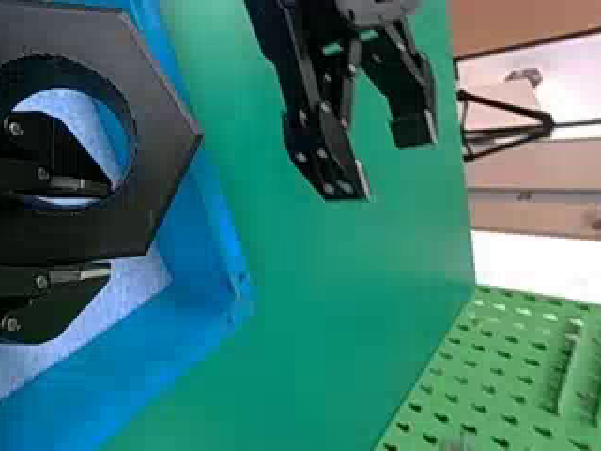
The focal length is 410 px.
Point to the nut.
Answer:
[156,149]

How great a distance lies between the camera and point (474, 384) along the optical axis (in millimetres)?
793

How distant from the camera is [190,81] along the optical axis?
386 millimetres

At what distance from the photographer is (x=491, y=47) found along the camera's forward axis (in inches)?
82.27

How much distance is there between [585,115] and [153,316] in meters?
2.476

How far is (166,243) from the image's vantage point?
13.52 inches

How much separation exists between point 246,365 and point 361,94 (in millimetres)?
411

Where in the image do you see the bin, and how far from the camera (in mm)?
(203, 282), 336 mm

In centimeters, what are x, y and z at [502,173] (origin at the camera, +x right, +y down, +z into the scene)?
(87.0, -22.3, 181.1)

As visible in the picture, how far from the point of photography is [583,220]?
4.582ft

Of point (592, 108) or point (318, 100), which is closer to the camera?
point (318, 100)

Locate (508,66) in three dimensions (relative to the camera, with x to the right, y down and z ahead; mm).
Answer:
(1114, -856, 2254)

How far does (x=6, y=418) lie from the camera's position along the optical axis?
9.83 inches

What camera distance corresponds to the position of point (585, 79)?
2.095 m

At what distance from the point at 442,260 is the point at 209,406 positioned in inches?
23.83

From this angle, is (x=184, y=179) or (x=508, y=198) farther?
(x=508, y=198)

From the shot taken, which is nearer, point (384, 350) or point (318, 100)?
point (318, 100)

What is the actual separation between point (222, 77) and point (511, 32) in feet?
6.881

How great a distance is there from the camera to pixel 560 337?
2.791ft
